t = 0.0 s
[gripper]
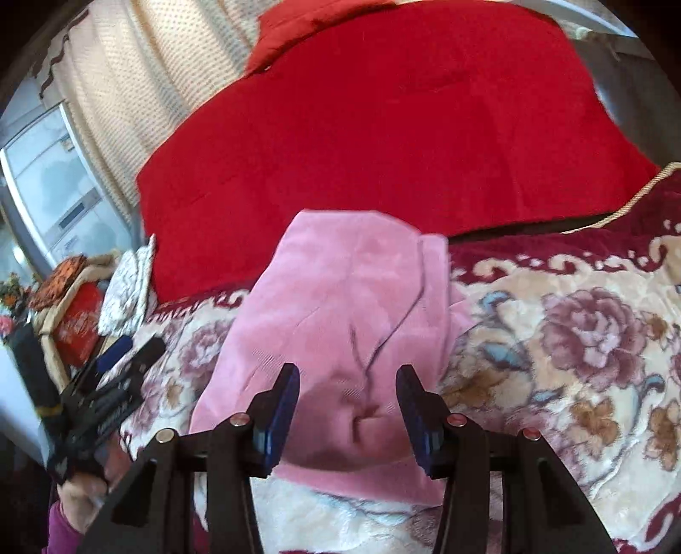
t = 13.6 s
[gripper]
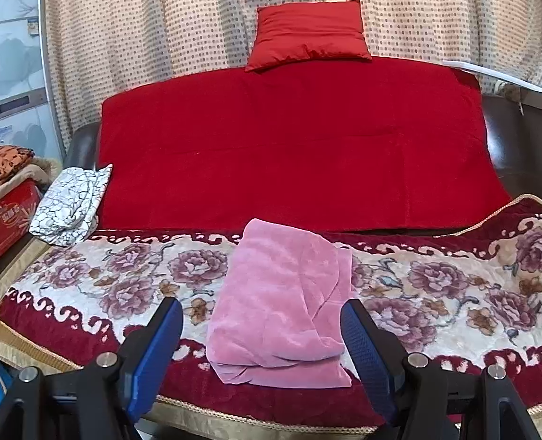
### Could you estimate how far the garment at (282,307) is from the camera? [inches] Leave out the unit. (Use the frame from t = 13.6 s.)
14.7

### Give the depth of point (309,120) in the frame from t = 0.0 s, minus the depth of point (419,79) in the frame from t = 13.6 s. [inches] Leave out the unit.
-12.1

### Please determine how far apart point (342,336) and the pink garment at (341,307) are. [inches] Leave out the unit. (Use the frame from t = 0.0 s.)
1.1

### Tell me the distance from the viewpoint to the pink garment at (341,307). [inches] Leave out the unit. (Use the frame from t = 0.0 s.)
7.6

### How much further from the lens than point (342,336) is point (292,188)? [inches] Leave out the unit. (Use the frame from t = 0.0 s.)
11.1

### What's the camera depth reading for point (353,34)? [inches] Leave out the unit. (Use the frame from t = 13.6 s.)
31.7

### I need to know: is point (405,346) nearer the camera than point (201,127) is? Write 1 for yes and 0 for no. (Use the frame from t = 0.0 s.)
1

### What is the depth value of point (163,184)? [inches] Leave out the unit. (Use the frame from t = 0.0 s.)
24.3

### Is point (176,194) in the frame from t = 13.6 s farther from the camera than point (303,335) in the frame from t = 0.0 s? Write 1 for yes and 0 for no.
1

